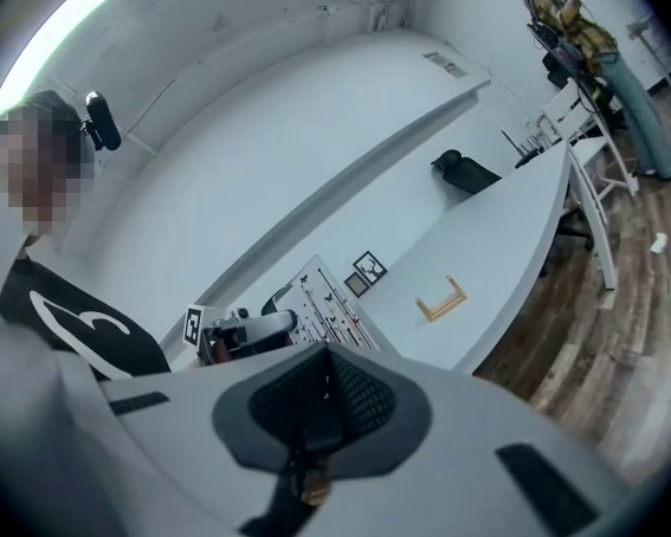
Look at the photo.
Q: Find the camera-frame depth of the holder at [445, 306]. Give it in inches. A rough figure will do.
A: 14
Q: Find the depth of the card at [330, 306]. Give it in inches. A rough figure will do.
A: 7
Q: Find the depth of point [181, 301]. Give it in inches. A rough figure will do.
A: 42
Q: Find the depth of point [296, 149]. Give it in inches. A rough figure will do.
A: 43
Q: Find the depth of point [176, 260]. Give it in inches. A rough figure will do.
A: 42
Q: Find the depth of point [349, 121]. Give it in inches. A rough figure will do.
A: 43
